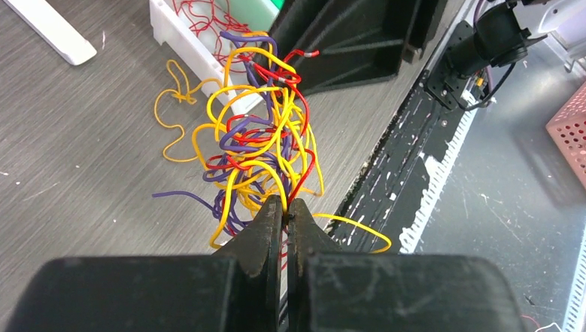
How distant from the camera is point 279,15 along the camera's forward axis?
7.16 inches

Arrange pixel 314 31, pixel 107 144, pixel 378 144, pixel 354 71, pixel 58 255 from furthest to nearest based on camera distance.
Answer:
pixel 378 144, pixel 107 144, pixel 58 255, pixel 354 71, pixel 314 31

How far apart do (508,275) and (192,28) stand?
64.0cm

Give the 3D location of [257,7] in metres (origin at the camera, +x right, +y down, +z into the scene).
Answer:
(-0.045, -0.201, 0.408)

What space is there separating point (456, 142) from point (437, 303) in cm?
61.1

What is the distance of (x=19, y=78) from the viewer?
352 mm

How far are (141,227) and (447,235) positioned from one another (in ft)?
1.489

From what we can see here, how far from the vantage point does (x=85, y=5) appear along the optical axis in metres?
0.392

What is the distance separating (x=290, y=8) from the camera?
0.172 m

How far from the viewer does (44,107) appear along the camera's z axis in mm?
356

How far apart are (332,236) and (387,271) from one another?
1.423 feet

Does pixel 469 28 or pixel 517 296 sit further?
pixel 469 28

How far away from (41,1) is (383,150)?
482mm

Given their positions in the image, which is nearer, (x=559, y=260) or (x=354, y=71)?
(x=354, y=71)

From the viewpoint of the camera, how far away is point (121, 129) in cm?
38.1

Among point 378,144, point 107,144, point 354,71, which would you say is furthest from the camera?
point 378,144

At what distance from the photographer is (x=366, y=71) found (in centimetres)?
19.2

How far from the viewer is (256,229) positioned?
0.330 ft

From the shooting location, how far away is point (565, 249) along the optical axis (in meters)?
0.625

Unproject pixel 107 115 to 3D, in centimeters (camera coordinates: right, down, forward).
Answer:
(-21.9, -6.0, 37.8)

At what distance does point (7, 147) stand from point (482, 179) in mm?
687

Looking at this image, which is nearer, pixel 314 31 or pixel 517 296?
pixel 314 31

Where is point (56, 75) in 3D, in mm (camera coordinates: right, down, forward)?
(-273, -104, 366)
